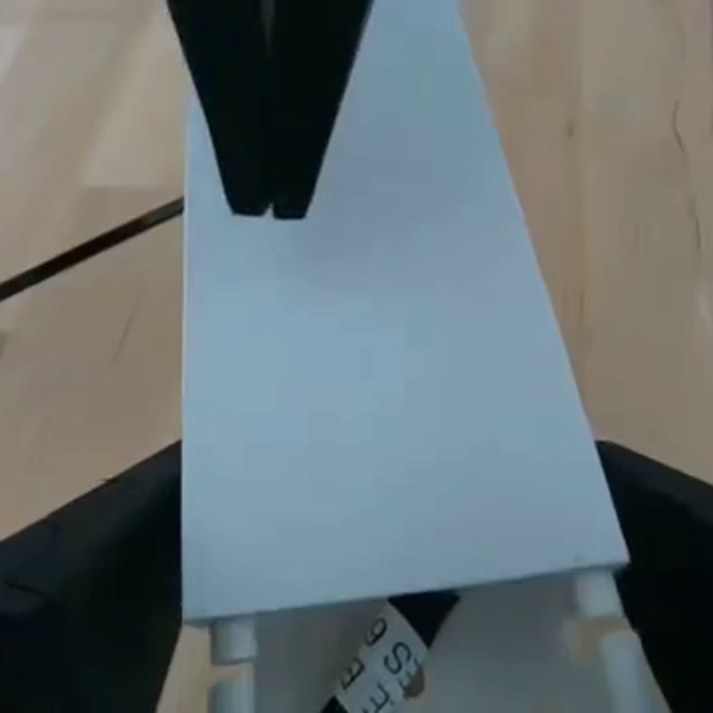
* **finger alignment to the white duct seen at [383, 375]:** left by 5 mm / up by 22 mm
* **the white duct seen at [383, 375] camera depth:** 94 mm
